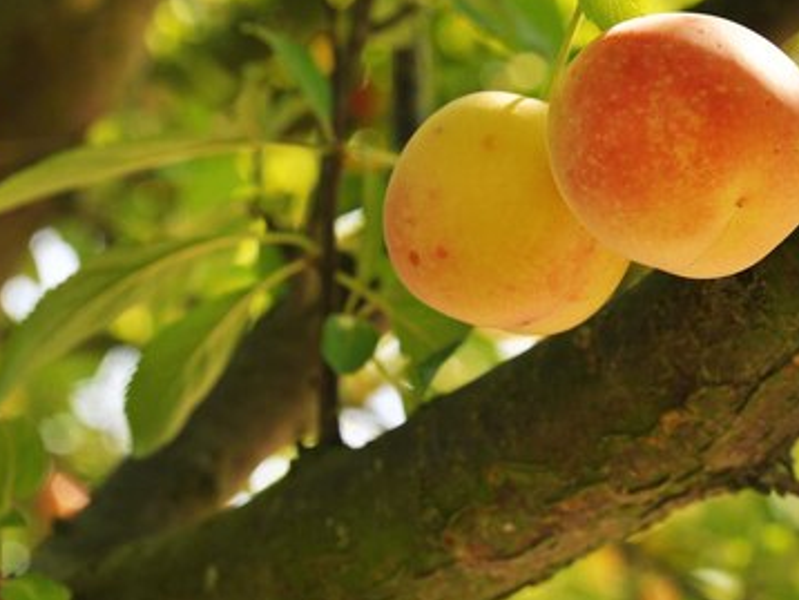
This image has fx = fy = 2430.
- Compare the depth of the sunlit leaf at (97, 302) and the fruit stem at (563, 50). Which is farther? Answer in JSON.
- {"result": "sunlit leaf"}
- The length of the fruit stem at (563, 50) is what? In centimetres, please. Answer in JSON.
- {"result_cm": 1.5}
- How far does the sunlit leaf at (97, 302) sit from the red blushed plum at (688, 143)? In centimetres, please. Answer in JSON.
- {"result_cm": 16.7}
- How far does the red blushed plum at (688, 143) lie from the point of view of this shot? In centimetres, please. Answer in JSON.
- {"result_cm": 34.0}
